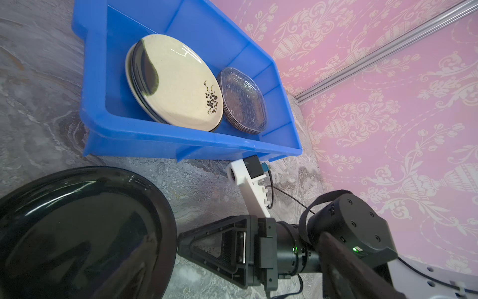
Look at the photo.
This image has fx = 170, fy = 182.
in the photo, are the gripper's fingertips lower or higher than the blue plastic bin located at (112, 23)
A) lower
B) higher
A) lower
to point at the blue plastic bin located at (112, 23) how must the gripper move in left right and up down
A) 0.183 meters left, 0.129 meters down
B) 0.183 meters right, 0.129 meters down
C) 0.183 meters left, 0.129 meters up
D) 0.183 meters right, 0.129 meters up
C) 0.183 meters left, 0.129 meters up
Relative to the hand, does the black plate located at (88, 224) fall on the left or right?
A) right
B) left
B) left
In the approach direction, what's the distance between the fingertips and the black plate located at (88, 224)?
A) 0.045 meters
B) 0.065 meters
A) 0.045 meters
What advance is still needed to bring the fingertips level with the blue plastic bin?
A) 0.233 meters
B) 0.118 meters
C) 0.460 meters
A) 0.233 meters
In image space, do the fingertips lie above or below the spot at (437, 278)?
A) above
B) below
A) above
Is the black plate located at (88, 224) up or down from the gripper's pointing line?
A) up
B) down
B) down
